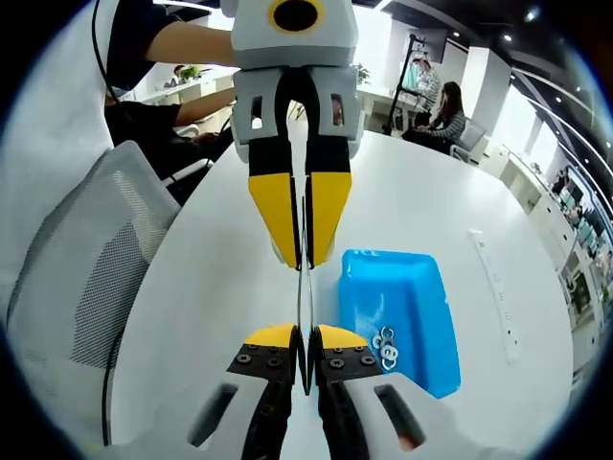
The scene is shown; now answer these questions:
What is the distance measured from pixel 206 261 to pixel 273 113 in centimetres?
21.1

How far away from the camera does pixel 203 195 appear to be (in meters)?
0.325

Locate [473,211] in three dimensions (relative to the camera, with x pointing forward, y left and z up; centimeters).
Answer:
(39.4, -43.1, 5.9)

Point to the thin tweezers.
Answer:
(310, 299)

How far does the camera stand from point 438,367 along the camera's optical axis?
15.0 centimetres

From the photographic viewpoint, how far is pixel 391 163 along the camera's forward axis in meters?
0.476

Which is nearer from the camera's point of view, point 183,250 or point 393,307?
point 393,307

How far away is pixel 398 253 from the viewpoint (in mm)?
216

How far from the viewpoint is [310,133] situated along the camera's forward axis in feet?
0.342

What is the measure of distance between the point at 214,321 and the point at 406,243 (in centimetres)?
29.3

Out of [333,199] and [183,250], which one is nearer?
[333,199]

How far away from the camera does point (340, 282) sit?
224mm

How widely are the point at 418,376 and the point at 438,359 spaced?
0.031 m

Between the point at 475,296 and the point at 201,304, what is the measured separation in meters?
0.402

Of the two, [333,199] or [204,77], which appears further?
[204,77]

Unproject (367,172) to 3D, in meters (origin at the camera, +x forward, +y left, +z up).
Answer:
(0.423, -0.132, 0.136)

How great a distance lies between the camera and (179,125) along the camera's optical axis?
18.05 inches

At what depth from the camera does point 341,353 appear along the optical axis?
0.077m
